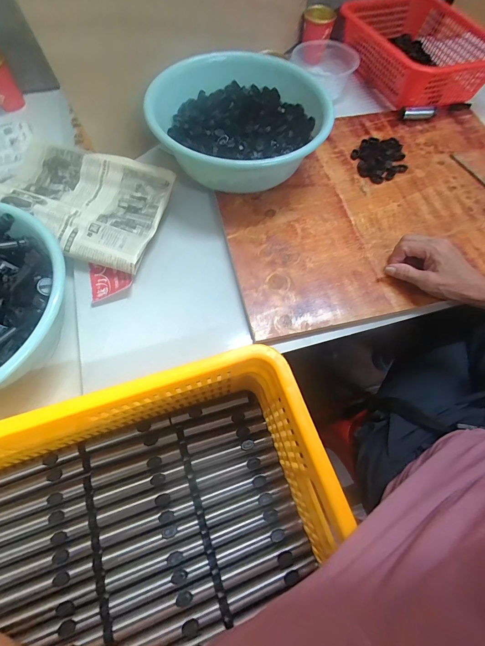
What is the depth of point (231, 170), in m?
0.465
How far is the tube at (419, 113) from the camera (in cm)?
64.0
